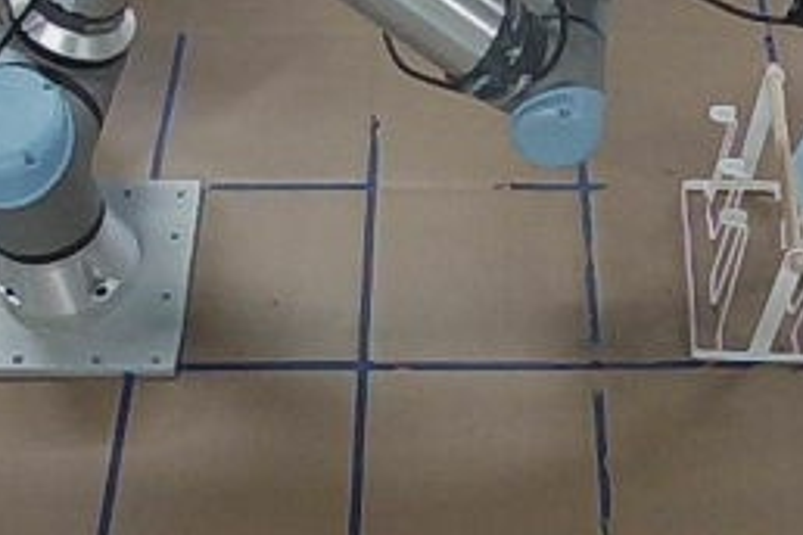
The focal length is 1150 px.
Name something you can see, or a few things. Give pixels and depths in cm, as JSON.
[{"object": "white wire cup rack", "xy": [751, 275], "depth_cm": 121.9}]
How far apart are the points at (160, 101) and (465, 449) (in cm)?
59.4
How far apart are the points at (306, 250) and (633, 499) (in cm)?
45.3
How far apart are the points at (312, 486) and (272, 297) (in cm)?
23.2
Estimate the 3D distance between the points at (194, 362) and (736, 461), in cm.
55.7
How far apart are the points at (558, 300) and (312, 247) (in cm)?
27.6
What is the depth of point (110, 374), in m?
1.179
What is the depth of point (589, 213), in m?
1.274
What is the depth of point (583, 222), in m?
1.269
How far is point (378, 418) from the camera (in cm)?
115.1
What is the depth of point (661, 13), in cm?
143.4
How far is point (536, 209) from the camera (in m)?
1.278
